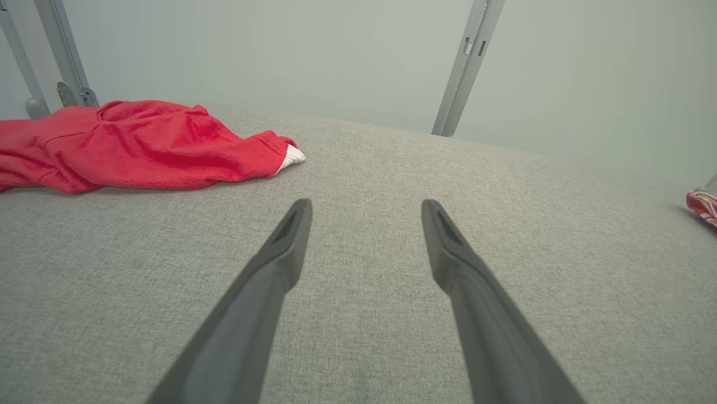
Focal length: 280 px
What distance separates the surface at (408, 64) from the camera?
About 0.698 meters

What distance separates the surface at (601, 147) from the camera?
About 0.827 meters

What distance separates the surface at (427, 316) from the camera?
About 0.190 meters

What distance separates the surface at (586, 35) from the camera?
About 0.655 meters

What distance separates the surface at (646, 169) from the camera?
About 0.860 meters

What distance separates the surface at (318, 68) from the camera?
About 0.708 meters

